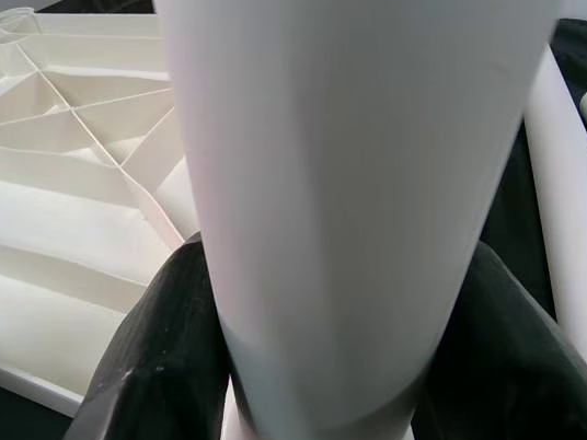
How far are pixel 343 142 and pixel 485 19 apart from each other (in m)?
0.019

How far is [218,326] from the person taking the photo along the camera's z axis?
0.211 feet

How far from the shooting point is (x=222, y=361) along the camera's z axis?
2.58 inches

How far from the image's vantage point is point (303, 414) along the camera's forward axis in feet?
0.208

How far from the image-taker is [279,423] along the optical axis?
0.067 meters

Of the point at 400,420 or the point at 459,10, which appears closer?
the point at 459,10

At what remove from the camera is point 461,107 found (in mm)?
50

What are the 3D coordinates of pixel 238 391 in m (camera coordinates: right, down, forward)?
(-0.009, 0.027, 0.071)

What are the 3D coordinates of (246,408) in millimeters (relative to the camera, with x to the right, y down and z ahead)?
(-7, 30, 71)

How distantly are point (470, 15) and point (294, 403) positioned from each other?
0.053m

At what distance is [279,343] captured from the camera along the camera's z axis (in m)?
0.058

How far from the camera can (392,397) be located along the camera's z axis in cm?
6.4

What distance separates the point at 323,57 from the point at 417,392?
0.052 m

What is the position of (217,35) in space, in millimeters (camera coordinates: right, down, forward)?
(-8, -20, 48)

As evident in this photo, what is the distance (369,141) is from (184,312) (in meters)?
0.033

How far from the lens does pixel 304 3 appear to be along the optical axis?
0.043m

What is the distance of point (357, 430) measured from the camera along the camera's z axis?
6.6 cm

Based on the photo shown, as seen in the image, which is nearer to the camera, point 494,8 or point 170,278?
point 494,8

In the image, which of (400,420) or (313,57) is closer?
(313,57)
